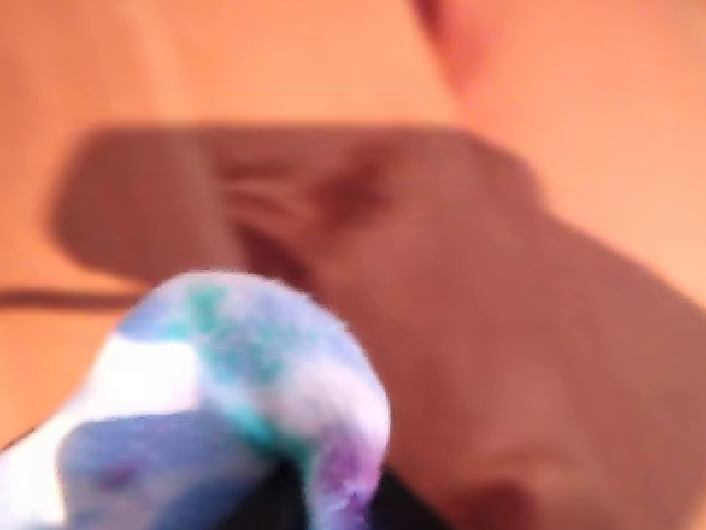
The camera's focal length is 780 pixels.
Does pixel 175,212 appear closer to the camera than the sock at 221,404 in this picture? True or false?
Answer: false
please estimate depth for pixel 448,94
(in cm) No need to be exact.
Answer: I'd say 15 cm.
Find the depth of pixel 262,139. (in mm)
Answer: 151 mm or so.
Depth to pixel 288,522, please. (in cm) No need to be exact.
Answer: Pixel 288,522 sits about 10 cm away.
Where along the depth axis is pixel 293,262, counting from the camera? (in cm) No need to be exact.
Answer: Around 15 cm.
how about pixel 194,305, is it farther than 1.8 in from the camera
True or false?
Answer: true
